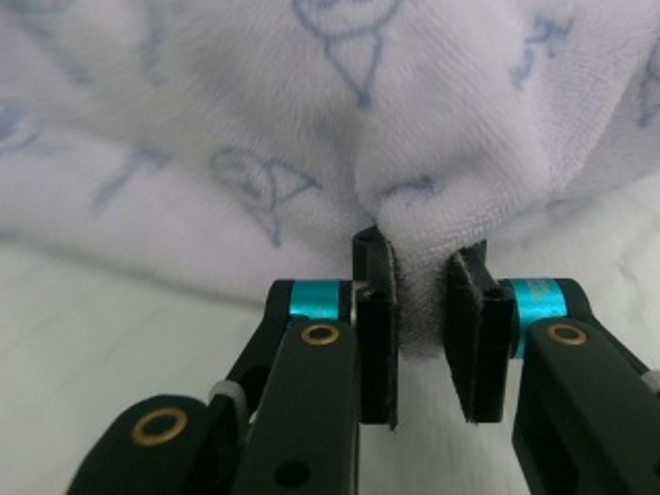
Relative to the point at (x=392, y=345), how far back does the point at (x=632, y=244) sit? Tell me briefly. Looks like 5.1 centimetres.
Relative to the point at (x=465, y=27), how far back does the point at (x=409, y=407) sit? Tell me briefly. Looks like 3.5 centimetres.
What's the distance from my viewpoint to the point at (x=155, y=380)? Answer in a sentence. It's 11.8 centimetres away.
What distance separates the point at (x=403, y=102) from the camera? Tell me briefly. Around 7.9 centimetres.
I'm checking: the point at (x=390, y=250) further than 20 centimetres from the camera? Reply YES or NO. NO
